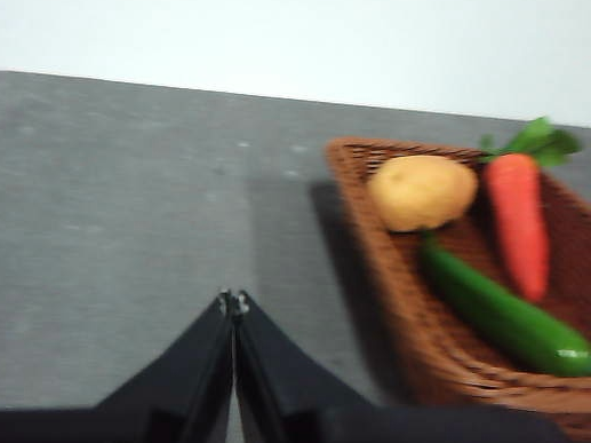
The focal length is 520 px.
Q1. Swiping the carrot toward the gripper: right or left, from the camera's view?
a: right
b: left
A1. b

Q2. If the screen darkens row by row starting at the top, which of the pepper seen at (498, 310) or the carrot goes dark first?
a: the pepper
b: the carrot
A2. b

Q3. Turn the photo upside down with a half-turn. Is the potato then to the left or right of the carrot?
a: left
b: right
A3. b

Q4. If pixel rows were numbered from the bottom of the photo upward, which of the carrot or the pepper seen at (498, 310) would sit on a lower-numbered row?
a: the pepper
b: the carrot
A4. a

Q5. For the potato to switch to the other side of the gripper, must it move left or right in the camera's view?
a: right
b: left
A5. b

